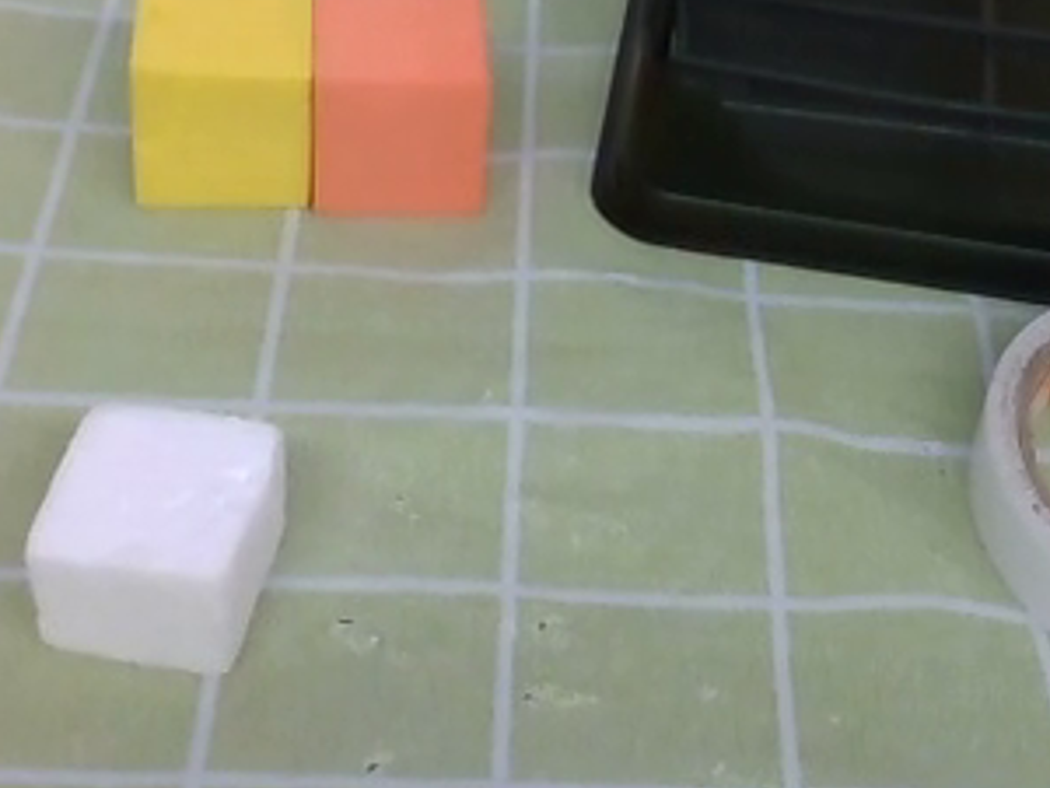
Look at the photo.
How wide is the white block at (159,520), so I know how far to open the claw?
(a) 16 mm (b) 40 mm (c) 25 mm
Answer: (b) 40 mm
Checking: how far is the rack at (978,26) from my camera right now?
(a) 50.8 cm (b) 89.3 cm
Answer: (a) 50.8 cm
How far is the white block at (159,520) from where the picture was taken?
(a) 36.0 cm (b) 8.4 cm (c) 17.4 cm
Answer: (a) 36.0 cm
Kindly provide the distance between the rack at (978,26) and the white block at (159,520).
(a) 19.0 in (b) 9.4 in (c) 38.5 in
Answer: (b) 9.4 in
